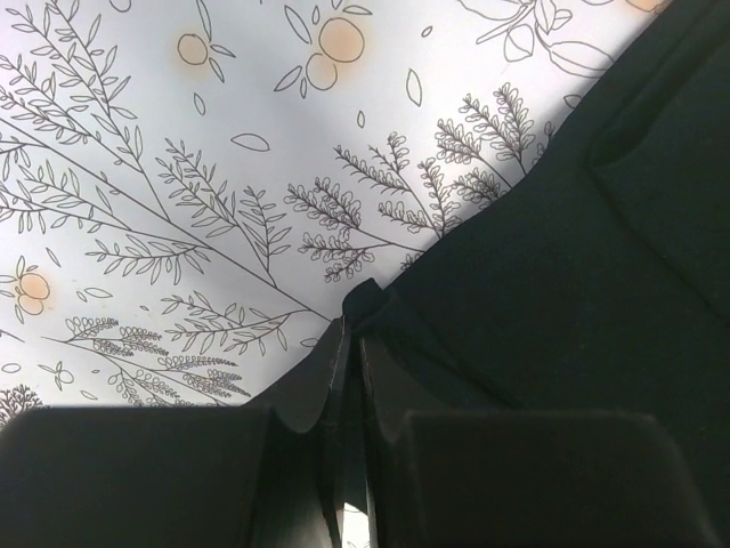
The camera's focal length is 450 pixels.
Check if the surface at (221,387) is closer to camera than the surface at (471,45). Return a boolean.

false

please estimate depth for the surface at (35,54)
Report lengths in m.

around 0.126 meters

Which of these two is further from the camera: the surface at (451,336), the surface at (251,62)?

the surface at (451,336)

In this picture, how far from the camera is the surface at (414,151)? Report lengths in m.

around 0.135 meters

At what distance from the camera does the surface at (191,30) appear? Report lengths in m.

around 0.124 meters

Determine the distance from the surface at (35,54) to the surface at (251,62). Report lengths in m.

around 0.062 meters

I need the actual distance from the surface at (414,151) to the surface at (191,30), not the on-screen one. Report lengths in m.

around 0.072 meters

